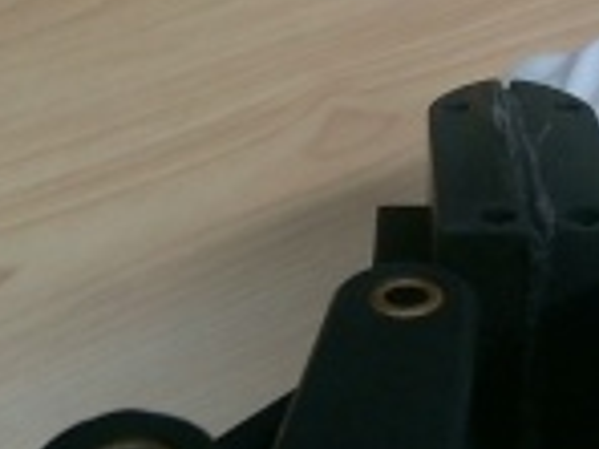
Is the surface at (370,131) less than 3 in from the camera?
No.
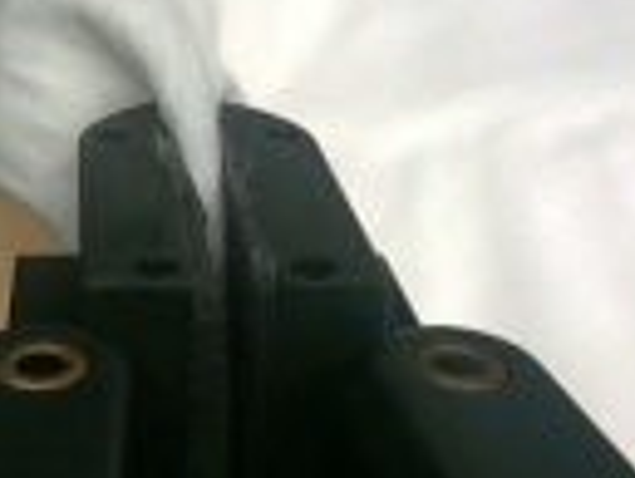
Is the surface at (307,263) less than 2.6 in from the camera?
No.
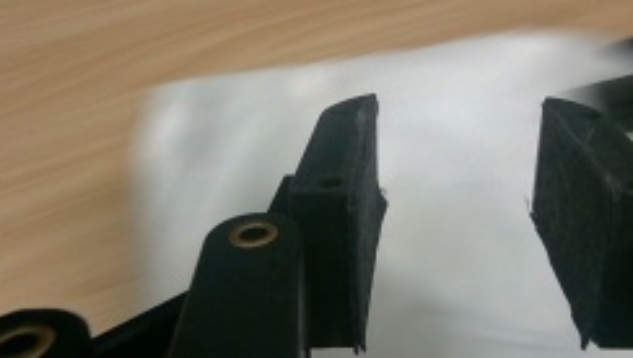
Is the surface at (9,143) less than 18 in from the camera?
Yes.
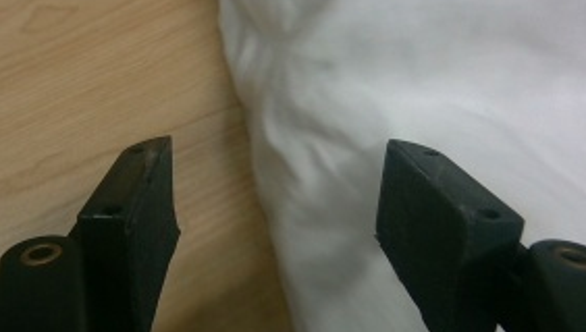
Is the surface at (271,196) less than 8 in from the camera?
Yes.
